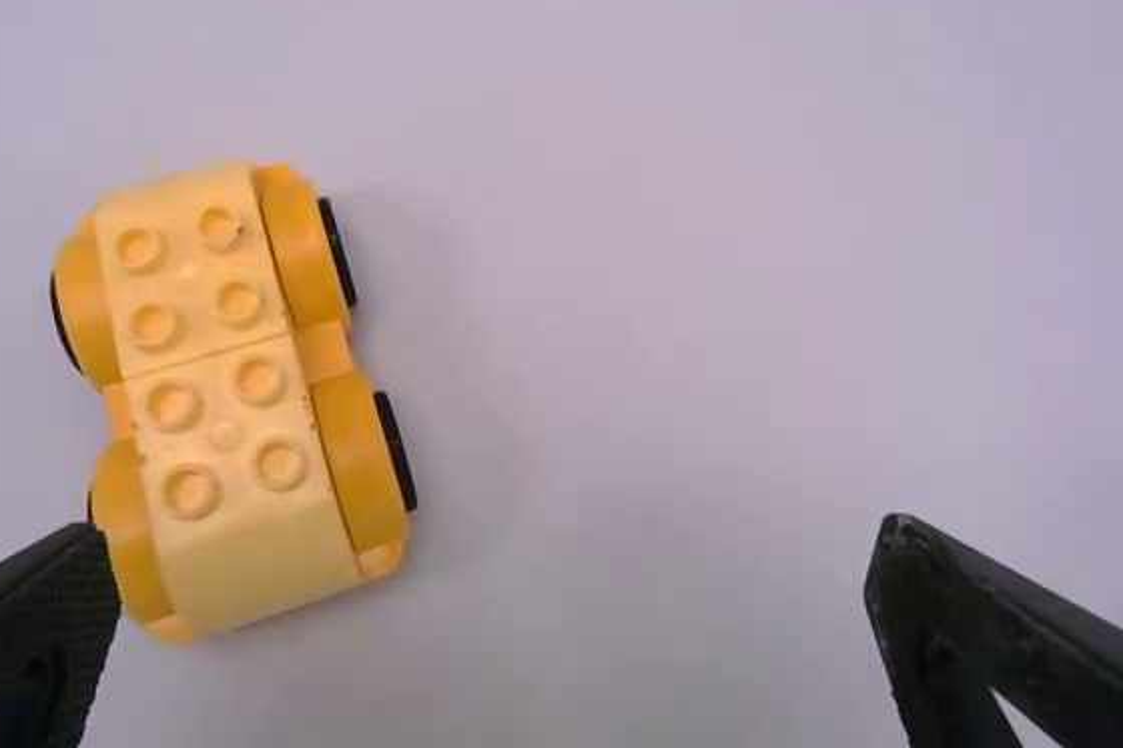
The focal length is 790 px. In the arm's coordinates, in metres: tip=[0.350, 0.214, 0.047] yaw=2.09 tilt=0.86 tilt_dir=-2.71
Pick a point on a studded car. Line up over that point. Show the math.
Studded car: pixel (229, 386)
Going straight down, the gripper lands at: (455, 583)
Gap right in the image: about -0.044 m
Gap up in the image: about 0.033 m
Image right, in the arm's axes = (cos(yaw), sin(yaw)) = (cos(2.09), sin(2.09)) = (-0.496, 0.868)
Image up, in the arm's axes = (-sin(yaw), cos(yaw)) = (-0.868, -0.496)
Move = gap right * image right + gap up * image up = -0.044 * (-0.496, 0.868) + 0.033 * (-0.868, -0.496) = (-0.007, -0.055) m
New position = tip + move = (0.350, 0.214) + (-0.007, -0.055) = (0.343, 0.159) m
Length of the move = sqrt((-0.007)^2 + (-0.055)^2) = 0.055 m
Lined up before moving (within 0.02 m)? 0.055 >= 0.02, so no
